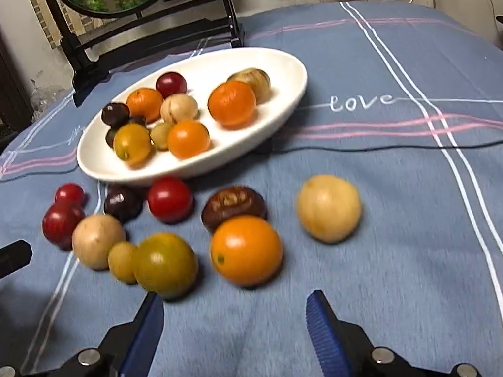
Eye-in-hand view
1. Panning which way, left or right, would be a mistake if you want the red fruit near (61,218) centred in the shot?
Right
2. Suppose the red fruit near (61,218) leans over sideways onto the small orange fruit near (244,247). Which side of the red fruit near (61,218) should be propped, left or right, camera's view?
Right
